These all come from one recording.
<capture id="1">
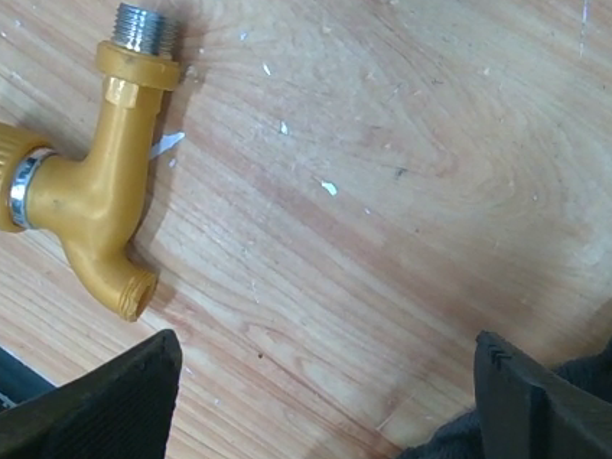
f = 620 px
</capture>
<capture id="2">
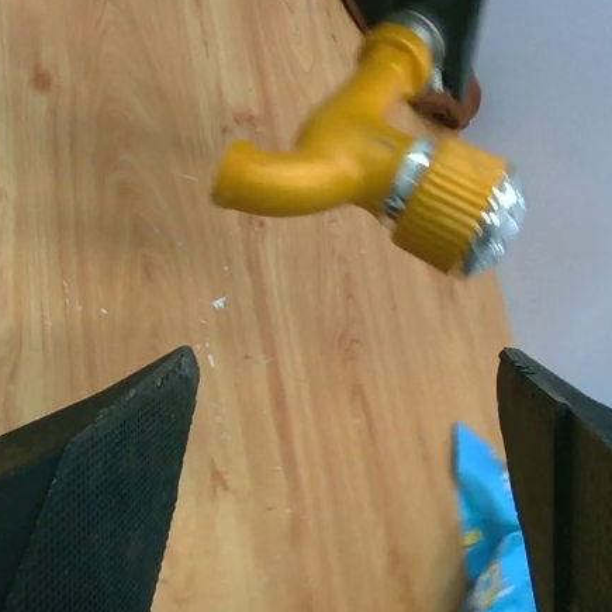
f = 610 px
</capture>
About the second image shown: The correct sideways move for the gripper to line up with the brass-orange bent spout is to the right.
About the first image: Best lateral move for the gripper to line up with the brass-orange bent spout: left.
